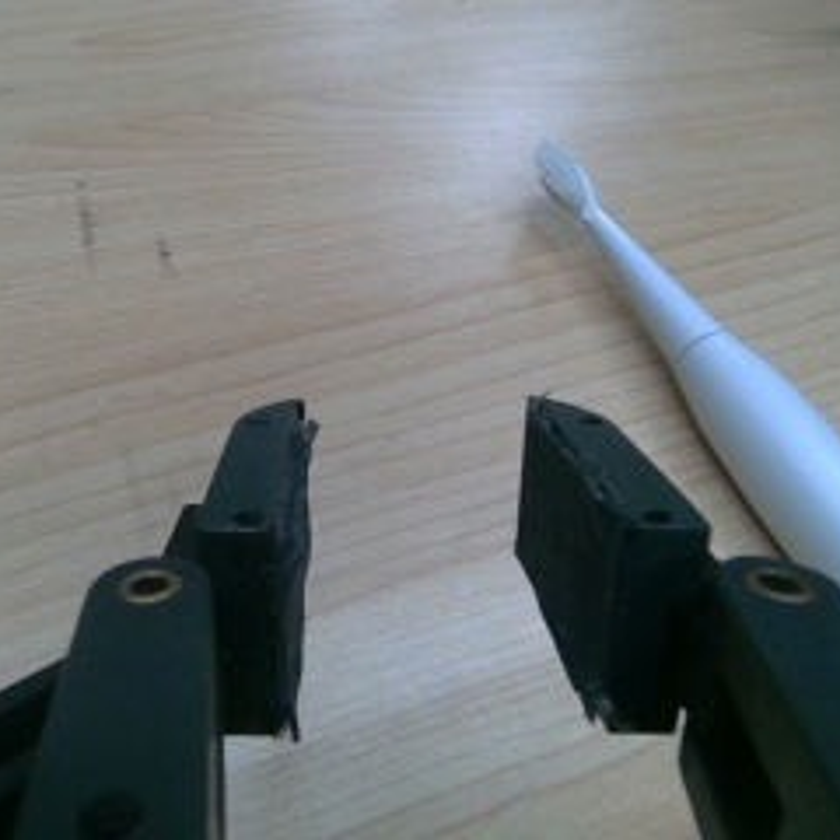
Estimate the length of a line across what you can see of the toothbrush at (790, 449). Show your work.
True span: about 2.5 cm
Opposite edges: (742, 492), (824, 420)
Span in pixels = sqrt((824 - 742)^2 + (492 - 420)^2) = 109 px
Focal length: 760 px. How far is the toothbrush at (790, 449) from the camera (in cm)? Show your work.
Depth = focal length * true span / span in pixels = 760 * 2.5 / 109 = 17.4 cm
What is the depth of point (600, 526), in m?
0.078
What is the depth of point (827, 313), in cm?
22.4
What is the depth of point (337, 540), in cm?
17.5
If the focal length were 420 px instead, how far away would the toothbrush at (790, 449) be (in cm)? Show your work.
Depth = focal length * true span / span in pixels = 420 * 2.5 / 109 = 9.6 cm
